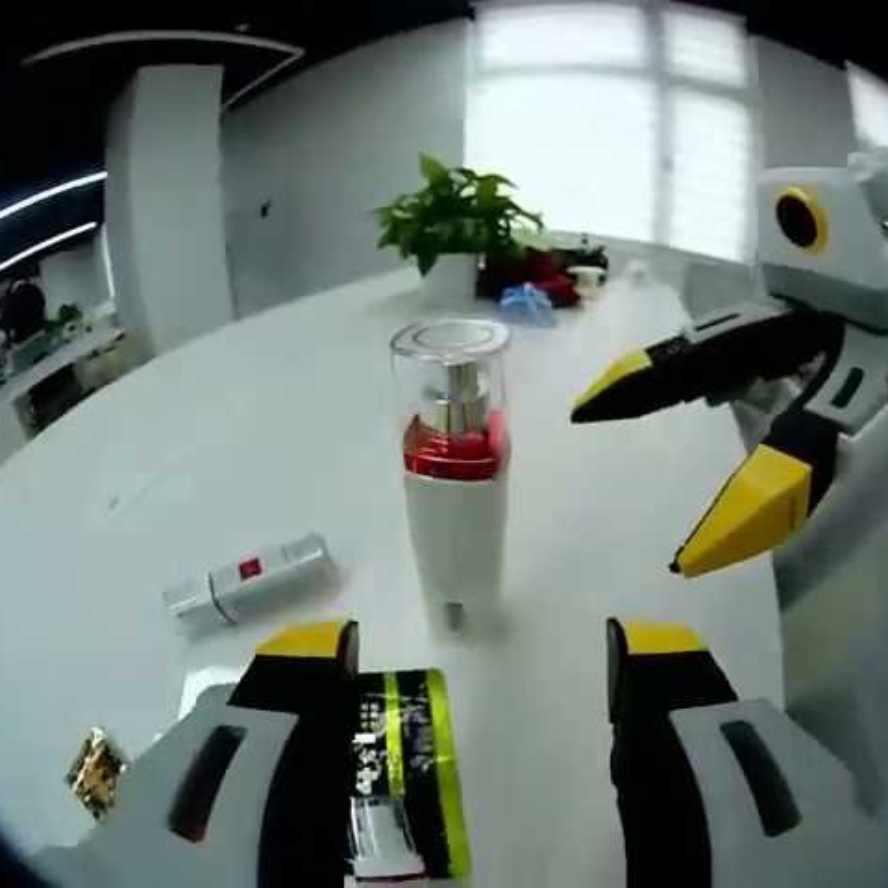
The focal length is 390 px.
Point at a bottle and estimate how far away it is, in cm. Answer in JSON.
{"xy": [446, 361], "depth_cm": 12.0}
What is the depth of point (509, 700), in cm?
17.5
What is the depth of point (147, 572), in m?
0.23
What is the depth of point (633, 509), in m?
0.30
